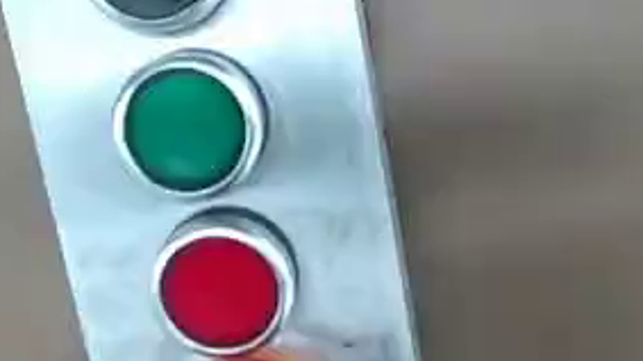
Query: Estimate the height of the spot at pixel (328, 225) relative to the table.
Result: 7 cm
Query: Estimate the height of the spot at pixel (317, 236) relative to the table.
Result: 7 cm
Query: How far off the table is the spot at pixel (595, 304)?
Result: 0 cm
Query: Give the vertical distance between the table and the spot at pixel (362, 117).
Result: 7 cm
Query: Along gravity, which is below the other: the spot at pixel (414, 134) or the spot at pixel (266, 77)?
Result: The spot at pixel (414, 134)
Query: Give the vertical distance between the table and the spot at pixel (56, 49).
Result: 7 cm
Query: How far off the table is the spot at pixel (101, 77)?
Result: 7 cm
